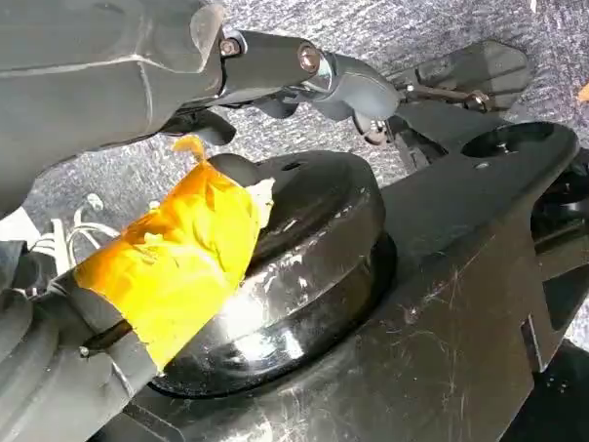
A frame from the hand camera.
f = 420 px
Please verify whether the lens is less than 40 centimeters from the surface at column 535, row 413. Yes
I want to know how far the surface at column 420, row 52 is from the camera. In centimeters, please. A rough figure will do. 54
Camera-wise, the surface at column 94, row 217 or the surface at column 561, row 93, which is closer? surface at column 561, row 93
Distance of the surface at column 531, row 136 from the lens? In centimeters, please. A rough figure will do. 24
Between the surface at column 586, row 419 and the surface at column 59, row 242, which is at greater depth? surface at column 59, row 242
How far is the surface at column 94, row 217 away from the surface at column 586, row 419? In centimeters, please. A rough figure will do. 97
